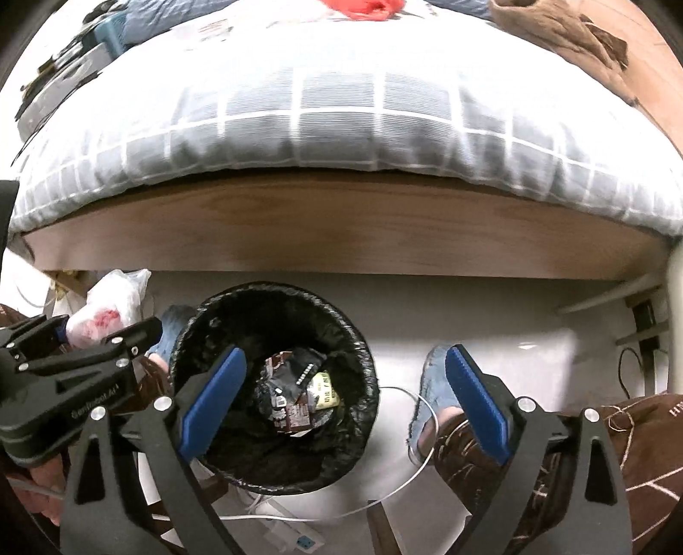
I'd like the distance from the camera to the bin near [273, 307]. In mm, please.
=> Depth: 374 millimetres.
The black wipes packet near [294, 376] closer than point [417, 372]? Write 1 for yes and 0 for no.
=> 1
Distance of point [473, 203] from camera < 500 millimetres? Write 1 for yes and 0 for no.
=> 1
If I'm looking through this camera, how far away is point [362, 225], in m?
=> About 0.25 metres.
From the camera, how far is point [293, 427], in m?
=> Depth: 0.41 metres.
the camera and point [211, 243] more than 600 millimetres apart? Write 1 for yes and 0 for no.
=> 0
